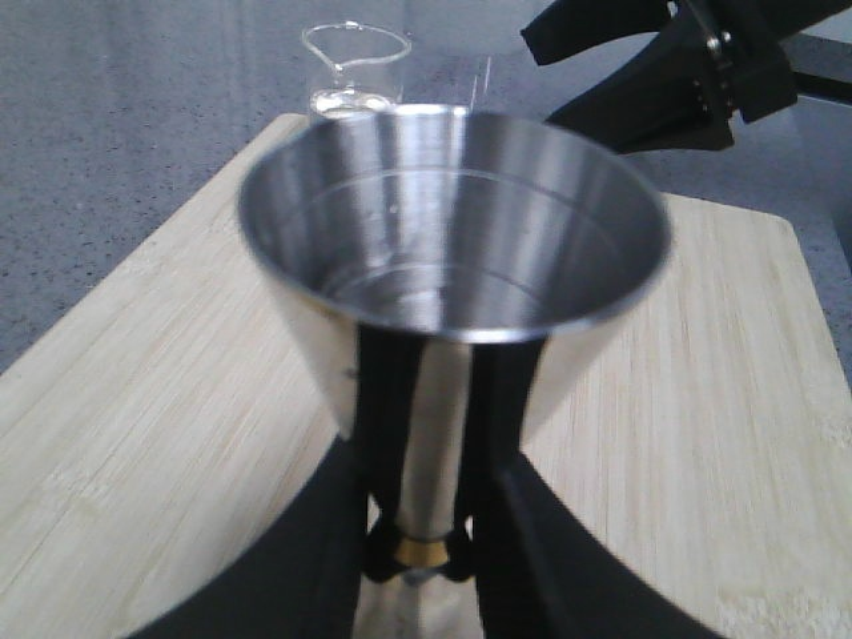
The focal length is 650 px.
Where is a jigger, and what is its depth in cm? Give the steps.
Pixel: (454, 256)
Endpoints: (427, 105), (427, 574)
Size in the image = 574 − 105 = 469 px
Actual size ≈ 7.4 cm
Depth = focal length × actual size / size in the image = 650 × 7.4 / 469 = 10.3 cm
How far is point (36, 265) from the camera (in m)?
0.274
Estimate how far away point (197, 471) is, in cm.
18.7
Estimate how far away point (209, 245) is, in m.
0.268
